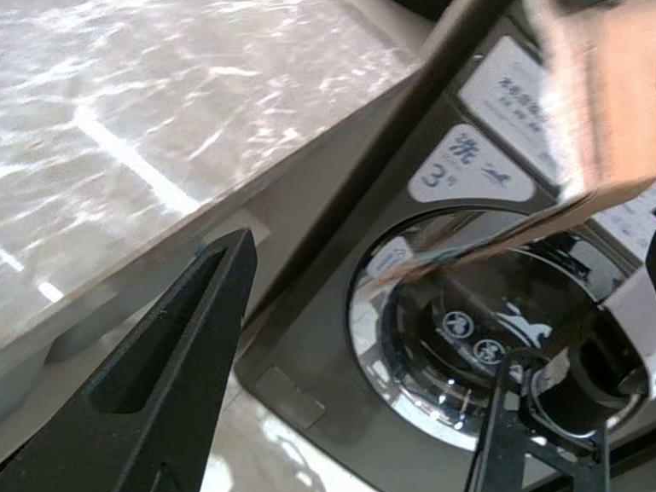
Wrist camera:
When you look at this picture and think about how far things are from the camera, which would you say is nearer, the point at [326, 280] or the counter at [31, 145]? -> The counter at [31, 145]
When you look at this picture and think about how far things are from the camera, which would you say is nearer, the point at [450, 198] or the point at [28, 254]? -> The point at [28, 254]
When you look at this picture and think about how far things are from the camera, which would you say is nearer, the point at [573, 479] or the point at [269, 43]? -> The point at [573, 479]
When you look at this picture and think about how far things are from the camera, which would you say is nearer, the point at [313, 427] or the point at [71, 29]? -> The point at [71, 29]
Measure the point at [450, 198] to the counter at [31, 145], straight line. A rough figure will do. -> 0.58 m
